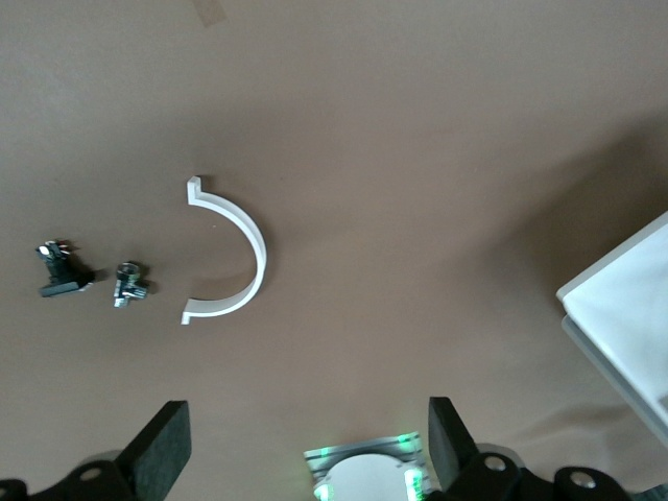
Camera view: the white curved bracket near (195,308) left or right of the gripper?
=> left
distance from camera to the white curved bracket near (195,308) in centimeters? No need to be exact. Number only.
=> 50
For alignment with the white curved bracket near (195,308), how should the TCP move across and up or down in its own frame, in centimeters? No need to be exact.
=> left: 17 / down: 3
